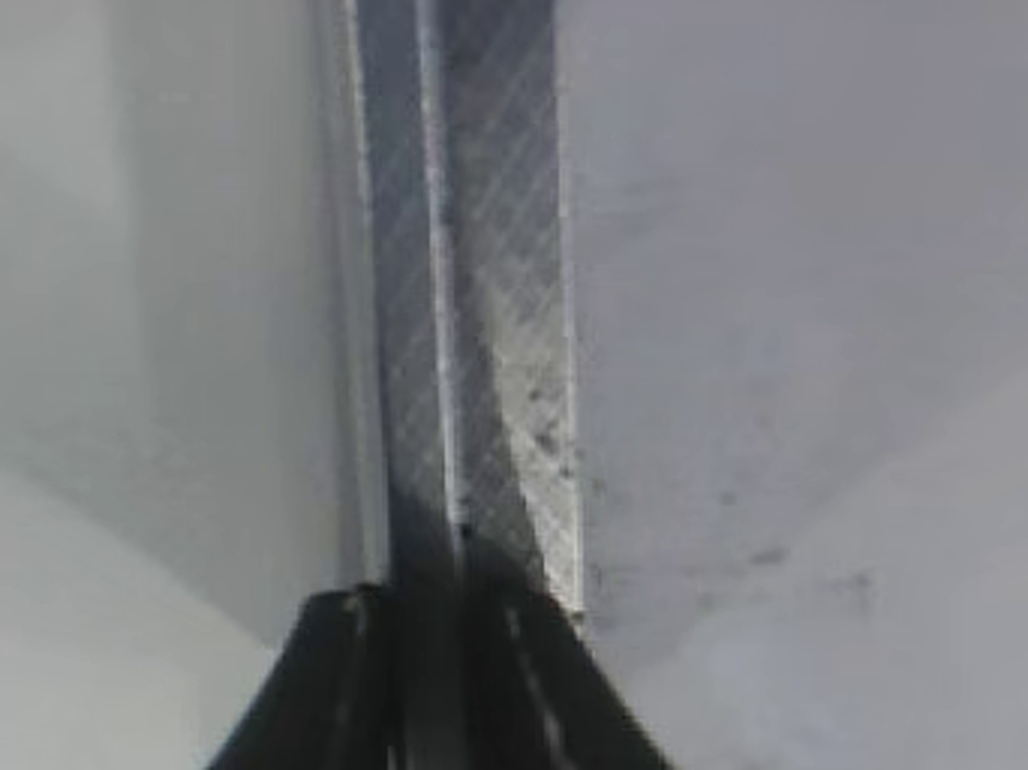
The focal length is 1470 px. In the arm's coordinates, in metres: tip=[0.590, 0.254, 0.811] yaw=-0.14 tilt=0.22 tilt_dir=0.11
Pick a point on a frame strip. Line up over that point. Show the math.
Frame strip: at (467, 94)
Spot straight below the gripper: (422, 673)
Offset right in the picture ~ 0.002 m
Offset up in the picture ~ 0.049 m
Picture right, in the arm's axes = (cos(yaw), sin(yaw)) = (cos(-0.14), sin(-0.14)) = (0.990, -0.140)
Picture up, in the arm's axes = (-sin(yaw), cos(yaw)) = (0.140, 0.990)
Move = offset right * picture right + offset up * picture up = 0.002 * (0.990, -0.140) + 0.049 * (0.140, 0.990) = (0.009, 0.048) m
New position = tip + move = (0.590, 0.254) + (0.009, 0.048) = (0.599, 0.302) m
Length of the move = sqrt(0.009**2 + 0.048**2) = 0.049 m
Lined up already (within 0.02 m)? 0.049 >= 0.02, so no
